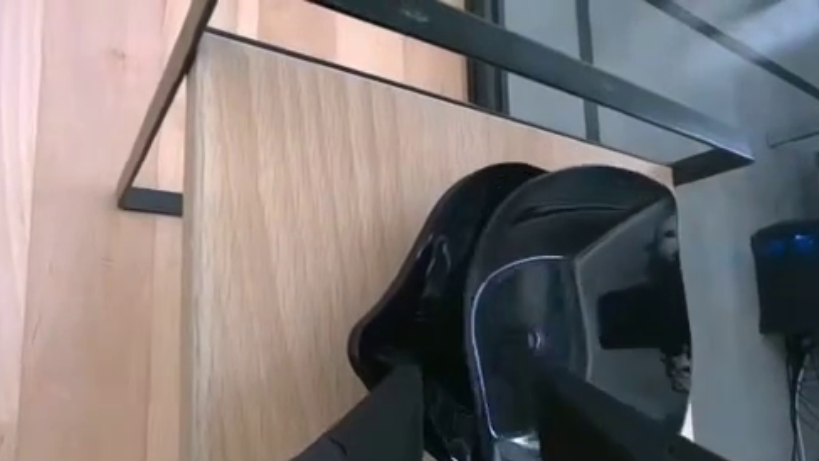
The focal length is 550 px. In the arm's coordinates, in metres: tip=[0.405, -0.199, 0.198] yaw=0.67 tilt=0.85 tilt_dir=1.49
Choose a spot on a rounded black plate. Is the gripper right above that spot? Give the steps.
Rounded black plate: at (412, 320)
Where the gripper would land: (423, 399)
Offset right in the image ~ -0.002 m
Offset up in the image ~ 0.018 m
Image right, in the arm's axes = (cos(yaw), sin(yaw)) = (cos(0.67), sin(0.67)) = (0.784, 0.621)
Image up, in the arm's axes = (-sin(yaw), cos(yaw)) = (-0.621, 0.784)
Move = offset right * image right + offset up * image up = -0.002 * (0.784, 0.621) + 0.018 * (-0.621, 0.784) = (-0.013, 0.013) m
Goal = tip + move = (0.405, -0.199) + (-0.013, 0.013) = (0.392, -0.186) m
Distance to move = sqrt((-0.013)**2 + 0.013**2) = 0.018 m
Lined up (within 0.02 m)? 0.018 < 0.02, so yes
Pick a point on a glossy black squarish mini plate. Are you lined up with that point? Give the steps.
Glossy black squarish mini plate: at (589, 288)
Where the gripper would land: (423, 399)
Offset right in the image ~ 0.033 m
Offset up in the image ~ 0.026 m
Image right, in the arm's axes = (cos(yaw), sin(yaw)) = (cos(0.67), sin(0.67)) = (0.784, 0.621)
Image up, in the arm's axes = (-sin(yaw), cos(yaw)) = (-0.621, 0.784)
Move = offset right * image right + offset up * image up = 0.033 * (0.784, 0.621) + 0.026 * (-0.621, 0.784) = (0.010, 0.041) m
Goal = tip + move = (0.405, -0.199) + (0.010, 0.041) = (0.415, -0.158) m
Distance to move = sqrt(0.010**2 + 0.041**2) = 0.042 m
Lined up (within 0.02 m)? 0.042 >= 0.02, so no
